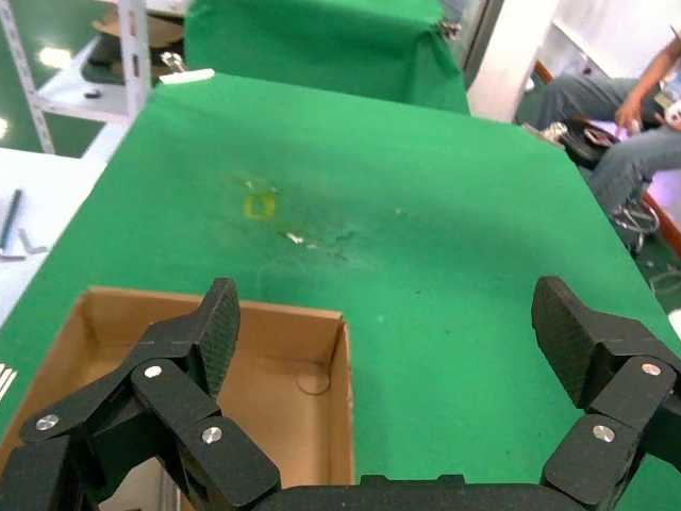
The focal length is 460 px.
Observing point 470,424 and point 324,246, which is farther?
point 324,246

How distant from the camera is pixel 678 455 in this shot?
0.320 ft

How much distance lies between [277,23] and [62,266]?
0.854m

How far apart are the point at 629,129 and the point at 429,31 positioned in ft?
3.220

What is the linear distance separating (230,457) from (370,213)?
412 millimetres

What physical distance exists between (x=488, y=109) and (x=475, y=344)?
1.676 m

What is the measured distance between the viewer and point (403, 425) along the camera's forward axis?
32.5cm

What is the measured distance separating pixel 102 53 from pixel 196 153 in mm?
1092

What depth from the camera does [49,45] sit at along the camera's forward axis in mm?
2141

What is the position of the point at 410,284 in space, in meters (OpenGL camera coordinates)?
(0.064, -0.027, -0.420)

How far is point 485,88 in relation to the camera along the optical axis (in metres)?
1.796

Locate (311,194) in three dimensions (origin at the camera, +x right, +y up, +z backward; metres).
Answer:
(-0.030, 0.064, -0.487)

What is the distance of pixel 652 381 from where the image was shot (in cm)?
9.6

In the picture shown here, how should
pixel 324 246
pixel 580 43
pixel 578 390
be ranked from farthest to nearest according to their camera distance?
1. pixel 580 43
2. pixel 324 246
3. pixel 578 390

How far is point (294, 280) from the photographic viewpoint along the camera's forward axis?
1.324 ft

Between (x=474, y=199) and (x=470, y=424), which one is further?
(x=474, y=199)

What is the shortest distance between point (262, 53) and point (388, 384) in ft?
3.107

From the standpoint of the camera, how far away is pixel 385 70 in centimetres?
111.5

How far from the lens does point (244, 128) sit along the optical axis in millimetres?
550

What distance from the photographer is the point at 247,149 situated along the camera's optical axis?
522mm

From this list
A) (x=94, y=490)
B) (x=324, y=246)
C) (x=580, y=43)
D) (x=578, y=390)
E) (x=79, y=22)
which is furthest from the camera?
(x=580, y=43)

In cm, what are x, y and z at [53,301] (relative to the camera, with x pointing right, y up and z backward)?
(-21.4, -3.5, -34.8)

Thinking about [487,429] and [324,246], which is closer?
[487,429]
